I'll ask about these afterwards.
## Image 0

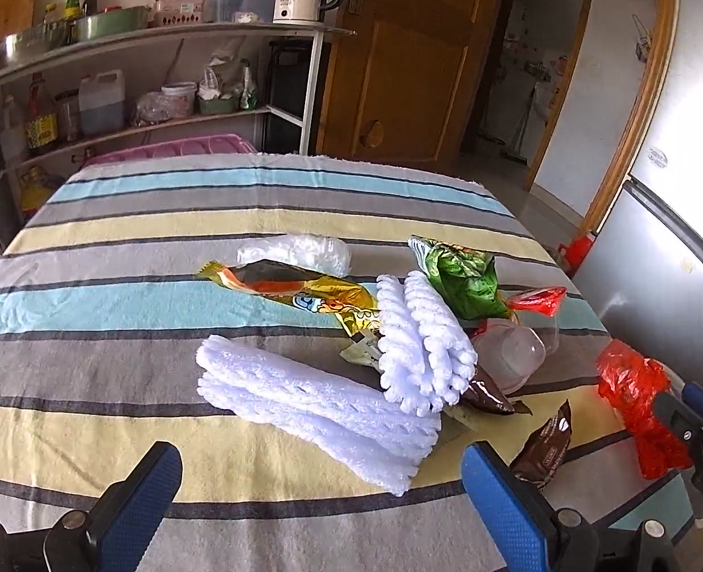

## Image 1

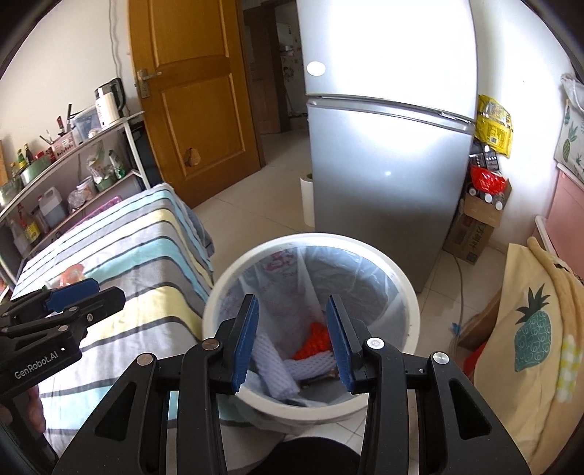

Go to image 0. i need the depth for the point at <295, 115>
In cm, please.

108.5

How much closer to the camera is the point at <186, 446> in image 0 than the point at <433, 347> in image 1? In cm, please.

44.1

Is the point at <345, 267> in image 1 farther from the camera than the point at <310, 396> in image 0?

Yes

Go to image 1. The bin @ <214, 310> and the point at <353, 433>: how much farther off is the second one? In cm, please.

18.4

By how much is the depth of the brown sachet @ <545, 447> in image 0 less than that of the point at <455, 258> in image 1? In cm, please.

67.8

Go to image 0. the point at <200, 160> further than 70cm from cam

No

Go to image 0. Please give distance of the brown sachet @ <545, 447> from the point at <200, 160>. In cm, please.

45.2

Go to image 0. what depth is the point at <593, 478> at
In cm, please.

15.8

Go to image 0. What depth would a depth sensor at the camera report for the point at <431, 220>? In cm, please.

36.1

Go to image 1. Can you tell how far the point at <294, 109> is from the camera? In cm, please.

285.6

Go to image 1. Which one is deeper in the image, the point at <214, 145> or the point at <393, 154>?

point at <214, 145>

